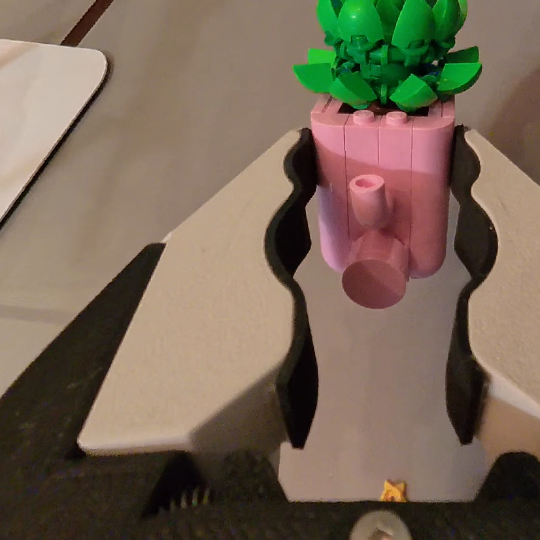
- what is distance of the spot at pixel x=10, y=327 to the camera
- ~30.5 cm.
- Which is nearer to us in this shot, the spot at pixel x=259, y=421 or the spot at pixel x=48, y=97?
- The spot at pixel x=259, y=421.
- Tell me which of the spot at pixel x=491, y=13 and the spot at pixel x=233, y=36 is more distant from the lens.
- The spot at pixel x=233, y=36.
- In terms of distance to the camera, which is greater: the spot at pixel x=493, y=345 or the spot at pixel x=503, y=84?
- The spot at pixel x=503, y=84.
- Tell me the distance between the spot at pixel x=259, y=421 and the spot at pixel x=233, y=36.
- ~29.4 cm.
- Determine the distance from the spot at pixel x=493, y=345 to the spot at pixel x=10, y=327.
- ~27.9 cm.
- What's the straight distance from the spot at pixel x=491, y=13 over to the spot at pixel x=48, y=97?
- ~28.9 cm.
